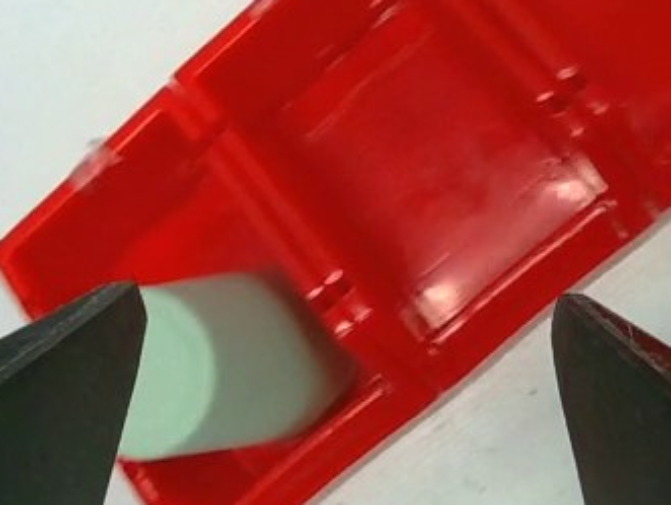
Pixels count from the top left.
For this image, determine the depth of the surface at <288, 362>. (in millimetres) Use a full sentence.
The surface at <288, 362> has a depth from the camera of 335 mm.

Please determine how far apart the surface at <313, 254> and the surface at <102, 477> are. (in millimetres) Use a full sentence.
A string stretched from the surface at <313, 254> to the surface at <102, 477> would measure 198 mm.

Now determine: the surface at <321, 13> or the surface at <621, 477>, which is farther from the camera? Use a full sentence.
Of the surface at <321, 13> and the surface at <621, 477>, the one sitting further away is the surface at <321, 13>.

